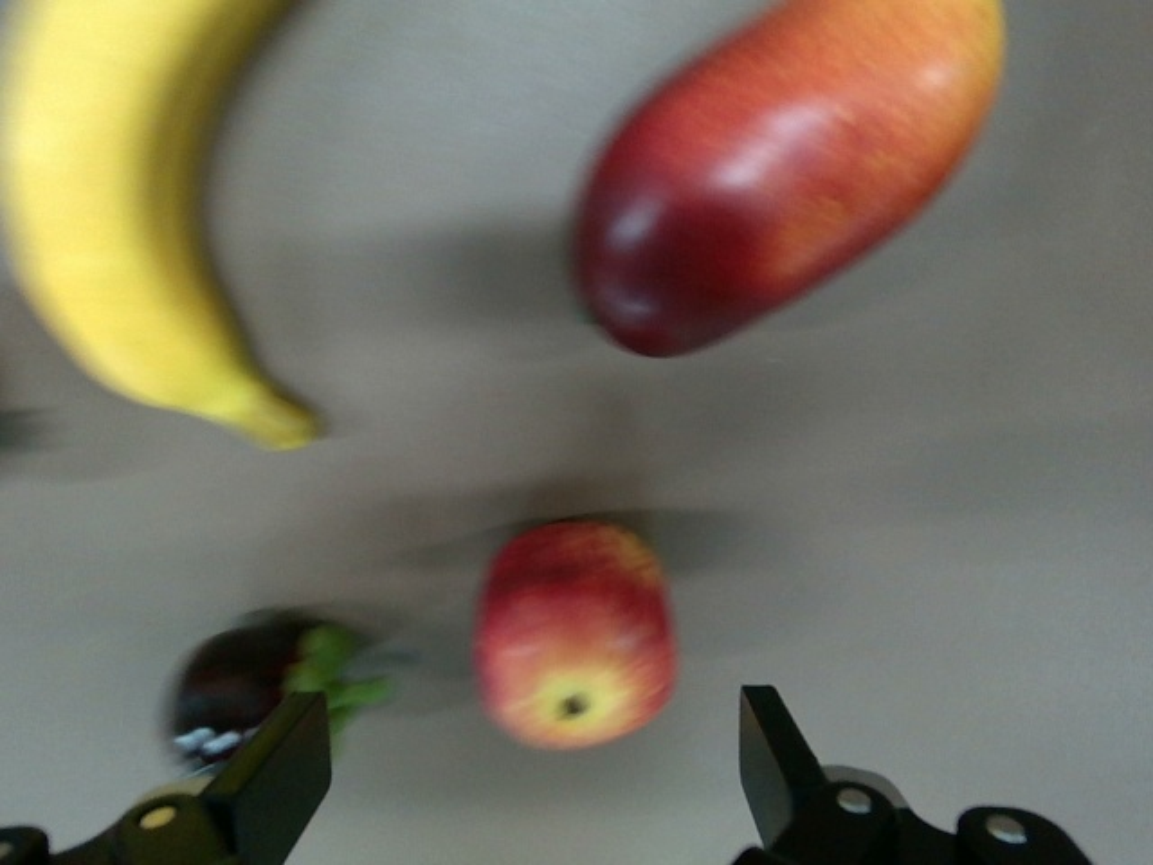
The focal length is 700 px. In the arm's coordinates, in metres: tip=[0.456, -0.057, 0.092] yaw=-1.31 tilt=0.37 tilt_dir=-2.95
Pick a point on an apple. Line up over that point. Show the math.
Apple: at (571, 629)
Where the gripper would land: (560, 492)
Gap right in the picture ≈ 0.006 m
Gap up in the picture ≈ -0.015 m
Picture right, in the arm's axes = (cos(yaw), sin(yaw)) = (cos(-1.31), sin(-1.31)) = (0.258, -0.966)
Picture up, in the arm's axes = (-sin(yaw), cos(yaw)) = (0.966, 0.258)
Move = gap right * picture right + gap up * picture up = 0.006 * (0.258, -0.966) + (-0.015) * (0.966, 0.258) = (-0.013, -0.010) m
New position = tip + move = (0.456, -0.057) + (-0.013, -0.010) = (0.443, -0.067) m
Distance to move = sqrt((-0.013)^2 + (-0.010)^2) = 0.016 m
Already lined up (within 0.02 m)? 0.016 < 0.02, so yes
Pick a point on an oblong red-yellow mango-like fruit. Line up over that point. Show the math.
Oblong red-yellow mango-like fruit: at (795, 161)
Where the gripper would land: (560, 492)
Gap right in the picture ≈ 0.057 m
Gap up in the picture ≈ 0.116 m
Picture right, in the arm's axes = (cos(yaw), sin(yaw)) = (cos(-1.31), sin(-1.31)) = (0.258, -0.966)
Picture up, in the arm's axes = (-sin(yaw), cos(yaw)) = (0.966, 0.258)
Move = gap right * picture right + gap up * picture up = 0.057 * (0.258, -0.966) + 0.116 * (0.966, 0.258) = (0.127, -0.025) m
New position = tip + move = (0.456, -0.057) + (0.127, -0.025) = (0.583, -0.082) m
Distance to move = sqrt(0.127^2 + (-0.025)^2) = 0.129 m
Already lined up (within 0.02 m)? 0.129 >= 0.02, so no
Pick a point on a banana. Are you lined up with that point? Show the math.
Banana: at (107, 217)
Where the gripper would land: (560, 492)
Gap right in the picture ≈ -0.113 m
Gap up in the picture ≈ 0.104 m
Picture right, in the arm's axes = (cos(yaw), sin(yaw)) = (cos(-1.31), sin(-1.31)) = (0.258, -0.966)
Picture up, in the arm's axes = (-sin(yaw), cos(yaw)) = (0.966, 0.258)
Move = gap right * picture right + gap up * picture up = -0.113 * (0.258, -0.966) + 0.104 * (0.966, 0.258) = (0.071, 0.136) m
New position = tip + move = (0.456, -0.057) + (0.071, 0.136) = (0.527, 0.079) m
Distance to move = sqrt(0.071^2 + 0.136^2) = 0.153 m
Lined up (within 0.02 m)? 0.153 >= 0.02, so no
